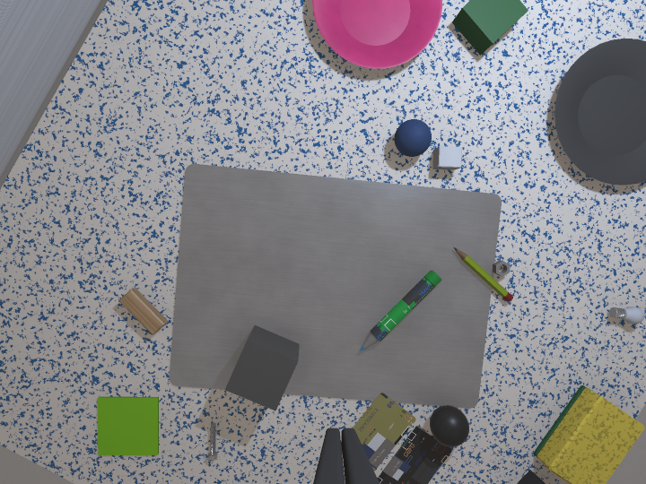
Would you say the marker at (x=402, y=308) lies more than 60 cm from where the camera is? No
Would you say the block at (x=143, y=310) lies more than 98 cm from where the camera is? No
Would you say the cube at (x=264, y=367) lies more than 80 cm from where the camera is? No
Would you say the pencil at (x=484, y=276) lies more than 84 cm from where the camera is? No
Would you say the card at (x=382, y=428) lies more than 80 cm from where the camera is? No
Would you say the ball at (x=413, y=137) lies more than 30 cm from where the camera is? Yes
